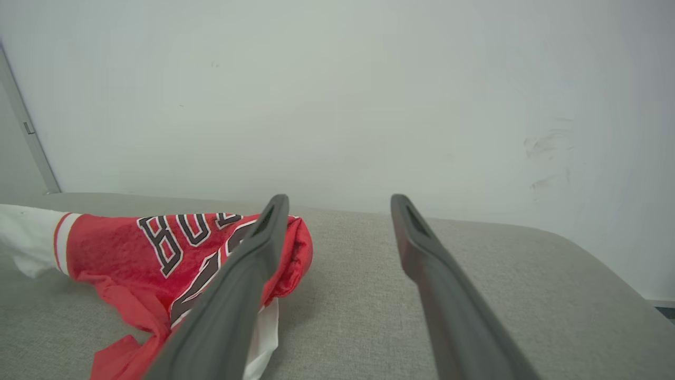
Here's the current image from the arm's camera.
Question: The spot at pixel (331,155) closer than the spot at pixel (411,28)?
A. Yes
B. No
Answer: B

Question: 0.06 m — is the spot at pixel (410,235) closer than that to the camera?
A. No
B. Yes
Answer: A

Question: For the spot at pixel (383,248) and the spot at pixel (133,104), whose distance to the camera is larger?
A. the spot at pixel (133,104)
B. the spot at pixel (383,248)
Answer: A

